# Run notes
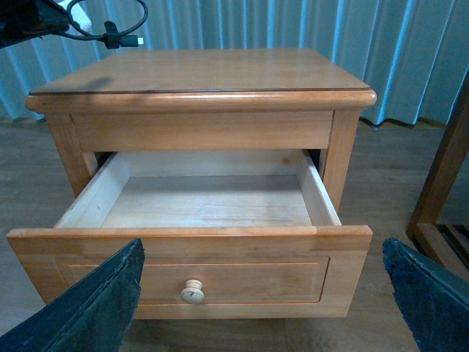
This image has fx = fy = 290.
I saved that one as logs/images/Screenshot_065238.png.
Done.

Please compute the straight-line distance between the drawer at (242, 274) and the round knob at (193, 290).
5.5 cm
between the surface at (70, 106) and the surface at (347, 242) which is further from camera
the surface at (70, 106)
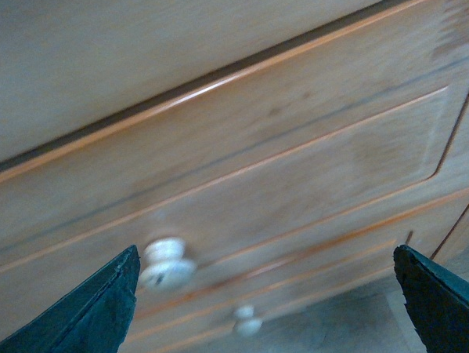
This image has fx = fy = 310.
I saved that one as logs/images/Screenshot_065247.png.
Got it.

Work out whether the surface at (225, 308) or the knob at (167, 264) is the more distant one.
the surface at (225, 308)
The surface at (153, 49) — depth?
7.2 cm
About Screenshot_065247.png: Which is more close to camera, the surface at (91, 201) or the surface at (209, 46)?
the surface at (209, 46)
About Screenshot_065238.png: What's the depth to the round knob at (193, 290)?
30.6 cm
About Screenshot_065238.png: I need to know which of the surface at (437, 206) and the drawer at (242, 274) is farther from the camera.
the surface at (437, 206)
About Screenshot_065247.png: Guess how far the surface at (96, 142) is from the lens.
9.0 cm
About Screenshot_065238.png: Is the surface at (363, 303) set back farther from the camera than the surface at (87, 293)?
yep
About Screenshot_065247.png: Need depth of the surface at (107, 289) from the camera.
8.0 cm
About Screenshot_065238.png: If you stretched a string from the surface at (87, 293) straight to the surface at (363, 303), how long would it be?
73.0 cm
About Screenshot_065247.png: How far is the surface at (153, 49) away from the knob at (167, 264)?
9.6 cm
